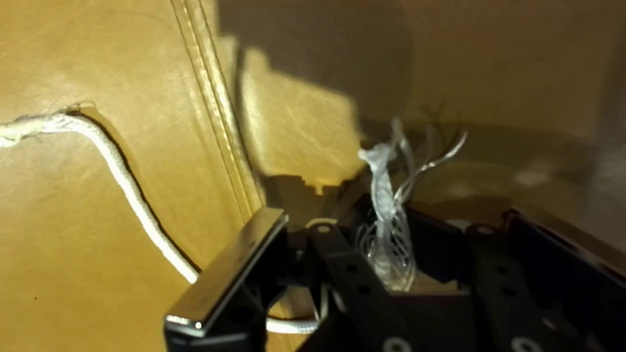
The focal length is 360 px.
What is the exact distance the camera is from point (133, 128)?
161mm

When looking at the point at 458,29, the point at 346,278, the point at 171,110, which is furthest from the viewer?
the point at 171,110

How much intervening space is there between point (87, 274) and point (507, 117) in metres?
0.22

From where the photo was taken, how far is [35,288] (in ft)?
0.65

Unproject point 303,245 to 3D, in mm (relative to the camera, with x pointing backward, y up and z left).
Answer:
(-129, -25, 3)

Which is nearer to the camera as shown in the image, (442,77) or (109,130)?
(442,77)

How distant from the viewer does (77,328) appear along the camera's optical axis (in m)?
0.20

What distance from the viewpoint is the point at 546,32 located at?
12.6 centimetres

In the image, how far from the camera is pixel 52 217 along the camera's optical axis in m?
0.18

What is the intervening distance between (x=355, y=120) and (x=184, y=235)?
0.323 feet

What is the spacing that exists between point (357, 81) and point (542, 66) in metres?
0.07

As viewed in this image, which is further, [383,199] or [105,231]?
[105,231]

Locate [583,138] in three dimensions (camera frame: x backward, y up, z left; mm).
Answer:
(-137, 15, -103)

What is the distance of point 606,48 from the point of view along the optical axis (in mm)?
125

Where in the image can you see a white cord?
[122,176]

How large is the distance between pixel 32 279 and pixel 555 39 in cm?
27.0

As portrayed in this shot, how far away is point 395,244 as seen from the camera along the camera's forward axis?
5.82 inches

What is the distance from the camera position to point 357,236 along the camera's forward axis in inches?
5.42
